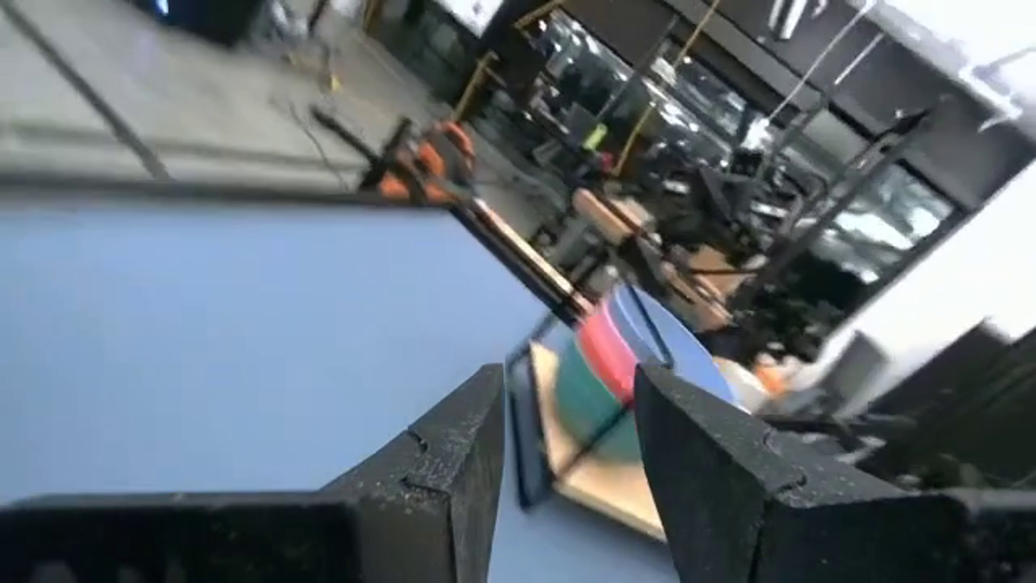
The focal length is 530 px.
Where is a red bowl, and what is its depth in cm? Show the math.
Position in the image: (602, 345)
Endpoints: (589, 366), (627, 344)
Size in pixels = √((627 - 589)² + (366 - 344)²) = 44 px
Actual size ≈ 3.7 cm
Distance = focal length × actual size / size in pixels = 530 × 3.7 / 44 = 44.6 cm
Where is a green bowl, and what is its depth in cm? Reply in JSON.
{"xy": [588, 404], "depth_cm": 44.5}
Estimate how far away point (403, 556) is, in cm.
4.5
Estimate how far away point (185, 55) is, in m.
2.433
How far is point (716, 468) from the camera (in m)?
0.071
